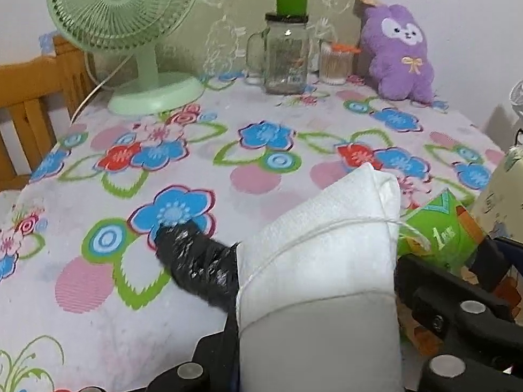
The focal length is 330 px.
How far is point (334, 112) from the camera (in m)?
0.49
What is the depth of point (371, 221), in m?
0.08
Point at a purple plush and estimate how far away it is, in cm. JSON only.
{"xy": [401, 68], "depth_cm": 52.0}
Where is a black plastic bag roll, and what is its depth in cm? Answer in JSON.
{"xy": [202, 266], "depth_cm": 22.4}
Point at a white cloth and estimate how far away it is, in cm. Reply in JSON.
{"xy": [318, 314], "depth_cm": 7.1}
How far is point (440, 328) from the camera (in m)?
0.09
